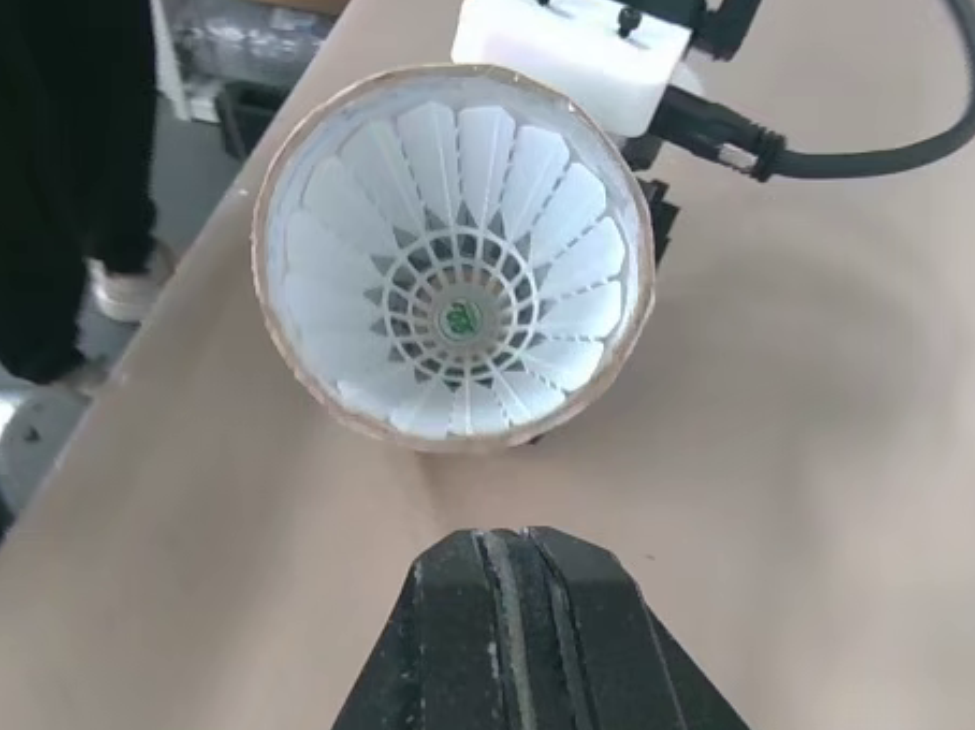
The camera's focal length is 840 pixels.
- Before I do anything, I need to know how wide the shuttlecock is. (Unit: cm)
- 8.3 cm
